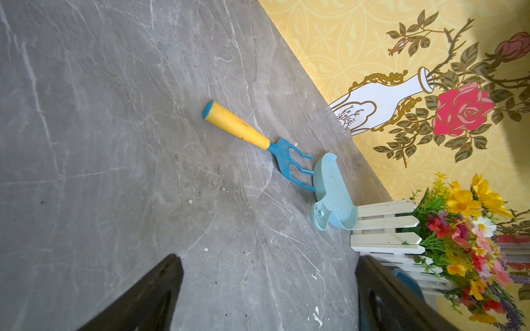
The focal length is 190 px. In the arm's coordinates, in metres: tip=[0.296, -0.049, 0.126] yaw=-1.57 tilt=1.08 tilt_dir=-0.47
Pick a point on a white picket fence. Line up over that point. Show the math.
White picket fence: pixel (376, 239)
Going straight down, the gripper lands at: (185, 259)
Offset right in the image ~ 0.328 m
Offset up in the image ~ 0.026 m
Image right, in the arm's axes = (cos(yaw), sin(yaw)) = (cos(-1.57), sin(-1.57)) = (0.001, -1.000)
Image up, in the arm's axes = (-sin(yaw), cos(yaw)) = (1.000, 0.001)
Move = offset right * image right + offset up * image up = 0.328 * (0.001, -1.000) + 0.026 * (1.000, 0.001) = (0.026, -0.328) m
Goal = tip + move = (0.296, -0.049) + (0.026, -0.328) = (0.322, -0.377) m
Distance to move = sqrt(0.026**2 + (-0.328)**2) = 0.329 m
Lined up already (within 0.02 m)? 0.329 >= 0.02, so no
